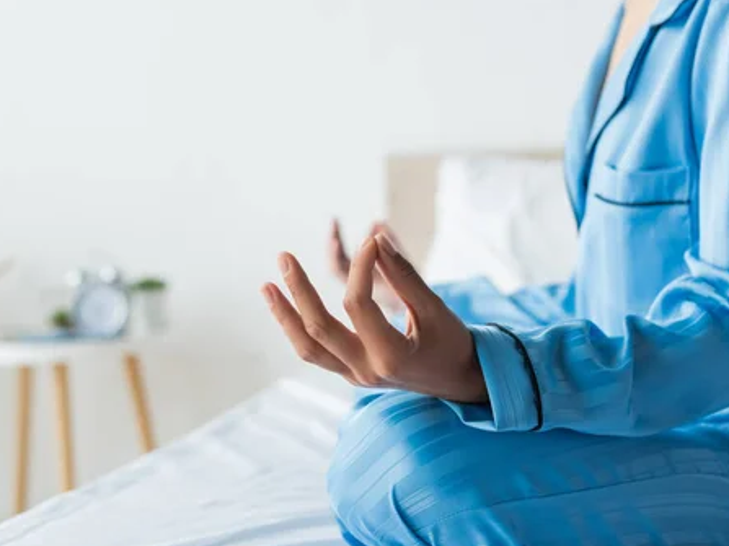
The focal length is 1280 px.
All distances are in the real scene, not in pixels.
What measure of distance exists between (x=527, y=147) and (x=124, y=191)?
39.4 inches

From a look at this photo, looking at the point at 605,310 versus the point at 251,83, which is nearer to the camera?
the point at 605,310

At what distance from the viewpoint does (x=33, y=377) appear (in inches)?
127

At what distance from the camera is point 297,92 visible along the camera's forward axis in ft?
9.94

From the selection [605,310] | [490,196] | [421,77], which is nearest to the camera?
[605,310]

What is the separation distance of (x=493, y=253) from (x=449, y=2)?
0.80 meters

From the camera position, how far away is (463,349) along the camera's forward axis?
0.87 metres

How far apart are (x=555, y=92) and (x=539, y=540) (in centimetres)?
201

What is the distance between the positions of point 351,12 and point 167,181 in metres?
0.61

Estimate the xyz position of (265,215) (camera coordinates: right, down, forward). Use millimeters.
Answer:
(-239, -137, 3073)

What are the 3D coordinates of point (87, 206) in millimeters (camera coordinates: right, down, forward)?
(-690, -166, 3176)

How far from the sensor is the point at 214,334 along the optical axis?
3.14 meters

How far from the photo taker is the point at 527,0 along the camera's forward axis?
2869 mm

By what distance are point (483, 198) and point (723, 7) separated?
1.42 metres

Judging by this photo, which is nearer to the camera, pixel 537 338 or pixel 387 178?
pixel 537 338

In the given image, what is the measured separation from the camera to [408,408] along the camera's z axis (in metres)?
1.00

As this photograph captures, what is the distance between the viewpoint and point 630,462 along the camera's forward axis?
3.29 feet

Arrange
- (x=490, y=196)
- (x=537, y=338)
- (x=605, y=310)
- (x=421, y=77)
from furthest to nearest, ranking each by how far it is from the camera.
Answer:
(x=421, y=77) > (x=490, y=196) > (x=605, y=310) > (x=537, y=338)

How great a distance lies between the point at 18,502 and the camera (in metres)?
3.13

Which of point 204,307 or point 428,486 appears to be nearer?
point 428,486

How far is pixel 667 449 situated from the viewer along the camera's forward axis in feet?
3.37

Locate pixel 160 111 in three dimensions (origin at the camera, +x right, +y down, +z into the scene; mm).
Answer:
(-497, -394, 3118)

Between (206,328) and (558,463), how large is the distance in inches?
87.6
